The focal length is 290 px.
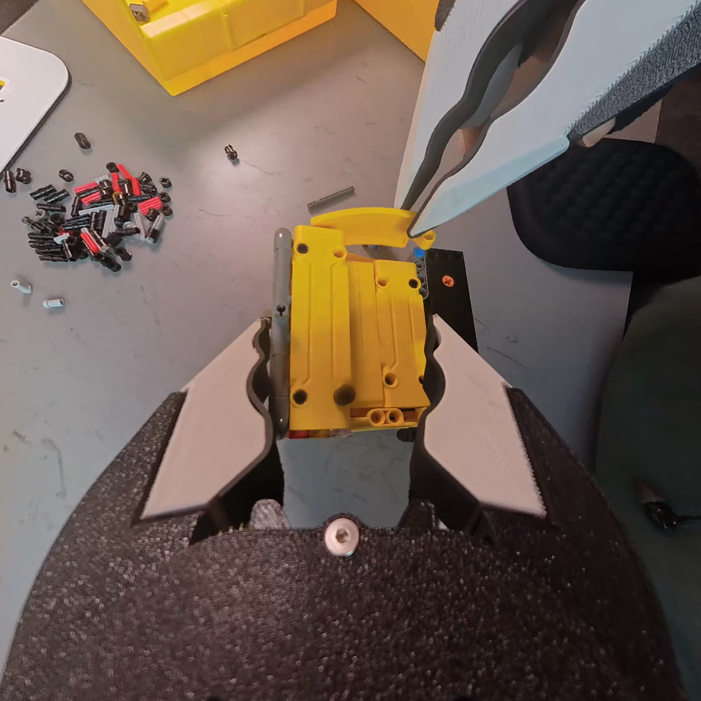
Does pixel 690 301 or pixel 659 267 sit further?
pixel 659 267

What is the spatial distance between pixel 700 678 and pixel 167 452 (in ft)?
0.836

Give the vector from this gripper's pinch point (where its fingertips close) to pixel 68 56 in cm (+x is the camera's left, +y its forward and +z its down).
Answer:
(24.1, 9.9, -23.7)

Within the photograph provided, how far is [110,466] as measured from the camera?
69 millimetres

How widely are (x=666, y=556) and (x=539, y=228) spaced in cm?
22.7

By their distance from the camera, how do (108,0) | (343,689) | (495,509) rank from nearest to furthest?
1. (343,689)
2. (495,509)
3. (108,0)

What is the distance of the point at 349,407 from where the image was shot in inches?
4.47

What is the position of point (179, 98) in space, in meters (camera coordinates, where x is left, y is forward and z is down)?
(0.148, 0.254, -0.218)

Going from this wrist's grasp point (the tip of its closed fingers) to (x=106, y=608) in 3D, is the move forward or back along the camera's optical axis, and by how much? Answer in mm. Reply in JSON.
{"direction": "back", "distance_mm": 106}

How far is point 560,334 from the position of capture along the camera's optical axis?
23.8 cm

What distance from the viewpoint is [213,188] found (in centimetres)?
23.7

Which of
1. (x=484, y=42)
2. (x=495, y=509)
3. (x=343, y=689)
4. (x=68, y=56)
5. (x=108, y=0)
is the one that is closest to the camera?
(x=343, y=689)

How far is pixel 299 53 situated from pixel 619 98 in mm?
311

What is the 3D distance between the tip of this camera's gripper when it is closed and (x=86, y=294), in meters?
0.195

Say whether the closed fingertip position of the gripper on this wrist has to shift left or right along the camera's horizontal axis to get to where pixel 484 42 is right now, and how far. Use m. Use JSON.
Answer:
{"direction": "right", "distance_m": 0.046}

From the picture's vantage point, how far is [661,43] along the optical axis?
82 millimetres

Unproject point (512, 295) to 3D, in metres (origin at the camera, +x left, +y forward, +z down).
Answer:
(-0.133, 0.243, -0.045)

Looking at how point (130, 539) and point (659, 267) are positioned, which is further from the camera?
point (659, 267)

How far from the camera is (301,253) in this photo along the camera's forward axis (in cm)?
13.3

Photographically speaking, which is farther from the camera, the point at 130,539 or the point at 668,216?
the point at 668,216

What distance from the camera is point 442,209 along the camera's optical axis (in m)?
0.129

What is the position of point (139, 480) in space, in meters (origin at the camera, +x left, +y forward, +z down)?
(0.047, 0.065, 0.029)

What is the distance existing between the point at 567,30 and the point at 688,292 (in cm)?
23.8

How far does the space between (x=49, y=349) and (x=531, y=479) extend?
275 mm

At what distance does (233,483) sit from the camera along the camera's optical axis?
0.064 m

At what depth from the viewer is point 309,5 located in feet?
0.832

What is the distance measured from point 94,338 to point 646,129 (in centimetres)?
53.8
